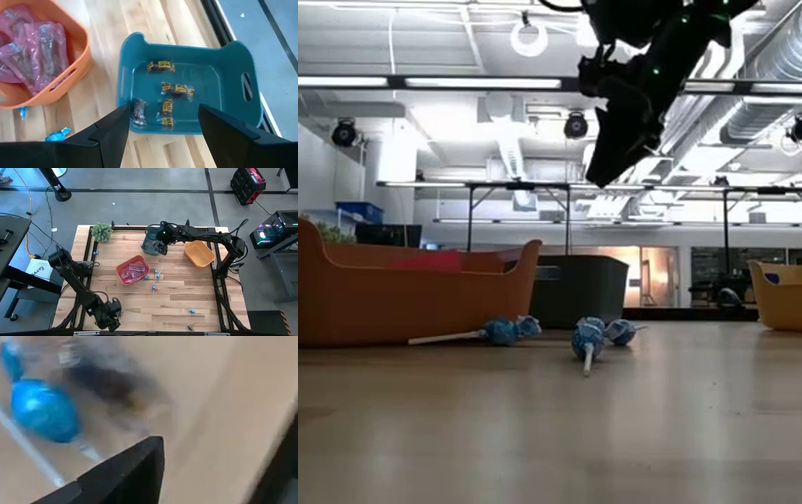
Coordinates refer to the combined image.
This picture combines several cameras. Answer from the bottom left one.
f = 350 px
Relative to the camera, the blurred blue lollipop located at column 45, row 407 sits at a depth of 13.7 centimeters.
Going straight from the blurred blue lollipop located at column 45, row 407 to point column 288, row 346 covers 12.1 centimeters.
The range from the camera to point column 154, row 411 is 16.0 centimeters.
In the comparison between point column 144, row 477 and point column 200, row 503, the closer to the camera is point column 144, row 477.
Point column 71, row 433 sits 14.6 centimeters from the camera.
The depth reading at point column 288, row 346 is 17.2 centimeters.
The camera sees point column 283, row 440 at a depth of 18.5 centimeters.
